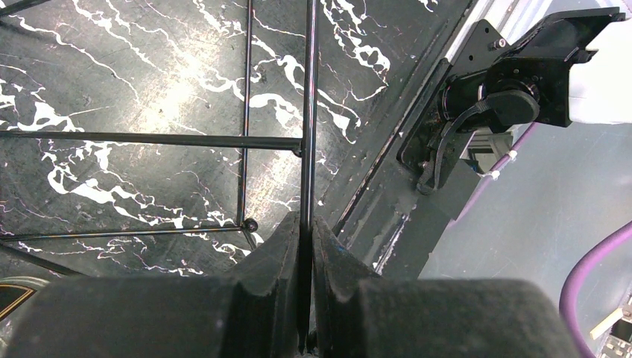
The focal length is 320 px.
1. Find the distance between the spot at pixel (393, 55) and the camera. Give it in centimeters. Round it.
Looks like 35 centimeters.
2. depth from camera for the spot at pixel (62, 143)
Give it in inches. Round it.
Close to 10 inches.
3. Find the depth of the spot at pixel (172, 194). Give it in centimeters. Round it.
It's 29 centimeters away.
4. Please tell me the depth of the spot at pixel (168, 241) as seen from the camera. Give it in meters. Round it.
Close to 0.29 meters.
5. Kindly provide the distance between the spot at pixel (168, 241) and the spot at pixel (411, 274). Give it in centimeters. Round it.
About 27 centimeters apart.
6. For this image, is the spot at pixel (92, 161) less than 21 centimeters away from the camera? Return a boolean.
false
